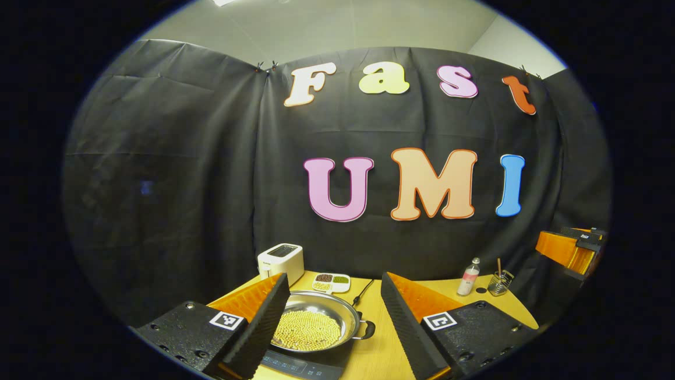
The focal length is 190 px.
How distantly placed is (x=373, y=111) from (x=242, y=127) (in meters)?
0.70

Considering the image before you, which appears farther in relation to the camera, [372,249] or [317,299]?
[372,249]

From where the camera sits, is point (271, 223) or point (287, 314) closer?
point (287, 314)

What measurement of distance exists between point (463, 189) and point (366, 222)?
43.6 centimetres

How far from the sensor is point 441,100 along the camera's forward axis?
656 mm

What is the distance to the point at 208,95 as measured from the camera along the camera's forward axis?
2.114ft

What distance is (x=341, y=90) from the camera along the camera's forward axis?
31.32 inches

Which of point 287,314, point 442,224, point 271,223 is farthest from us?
point 271,223

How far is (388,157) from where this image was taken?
2.343ft

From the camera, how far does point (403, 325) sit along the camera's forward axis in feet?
0.25

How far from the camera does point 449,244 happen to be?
2.135 ft

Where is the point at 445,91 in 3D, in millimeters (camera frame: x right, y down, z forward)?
(508, -531, 651)

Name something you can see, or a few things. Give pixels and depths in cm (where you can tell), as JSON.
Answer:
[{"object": "induction cooktop", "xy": [306, 365]}, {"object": "pot", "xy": [313, 329], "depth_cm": 35.3}]

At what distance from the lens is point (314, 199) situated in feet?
2.64

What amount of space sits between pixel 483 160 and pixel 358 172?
1.820ft

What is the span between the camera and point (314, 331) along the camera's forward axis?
0.34 m

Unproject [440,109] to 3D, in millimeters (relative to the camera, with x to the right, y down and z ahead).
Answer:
(454, -405, 657)

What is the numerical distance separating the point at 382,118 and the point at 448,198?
1.524 ft
